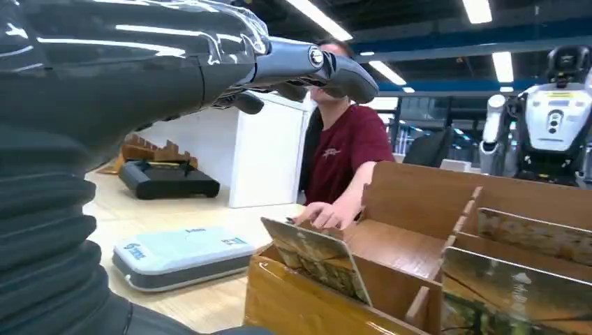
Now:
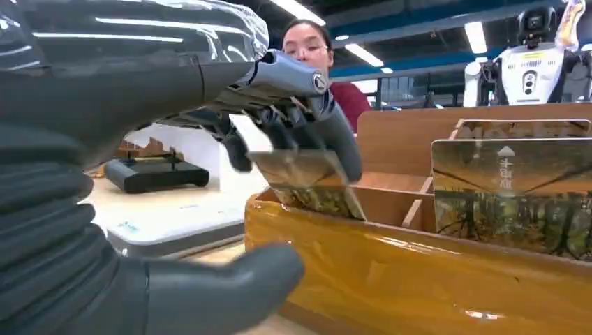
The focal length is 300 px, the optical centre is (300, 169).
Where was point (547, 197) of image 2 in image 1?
[562, 332]
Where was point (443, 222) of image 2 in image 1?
[448, 324]
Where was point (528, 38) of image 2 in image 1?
[558, 77]
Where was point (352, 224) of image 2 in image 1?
[356, 307]
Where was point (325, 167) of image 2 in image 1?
[336, 251]
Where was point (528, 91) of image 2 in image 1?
[552, 131]
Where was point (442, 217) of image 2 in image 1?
[448, 318]
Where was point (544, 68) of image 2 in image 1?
[572, 109]
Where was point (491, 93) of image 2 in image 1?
[514, 123]
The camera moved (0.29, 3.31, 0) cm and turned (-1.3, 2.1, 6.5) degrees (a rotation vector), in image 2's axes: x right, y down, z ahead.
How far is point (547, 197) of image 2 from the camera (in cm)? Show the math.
Match in image 1: (562, 332)
Lens distortion: small
With the camera's turn undone = (562, 332) rotated by (1.3, -2.1, -6.5) degrees = (556, 290)
Disparity in y = 290 - 197 = 93 px
Pixels from centre = 290 - 169 = 121 px
Depth = (focal length · move down - pixels from centre · move ahead) / disparity = (300 · 3.31 - 121 · 0) / 93 = (993 - 0) / 93 = 993 / 93 = 10.7 cm
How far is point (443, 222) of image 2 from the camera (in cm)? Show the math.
Match in image 1: (448, 324)
Lens distortion: small
With the camera's turn undone = (448, 324) rotated by (1.3, -2.1, -6.5) degrees = (449, 296)
Disparity in y = 296 - 222 = 74 px
Pixels from centre = 296 - 169 = 127 px
Depth = (focal length · move down - pixels from centre · move ahead) / disparity = (300 · 3.31 - 127 · 0) / 74 = (993 - 0) / 74 = 993 / 74 = 13.4 cm
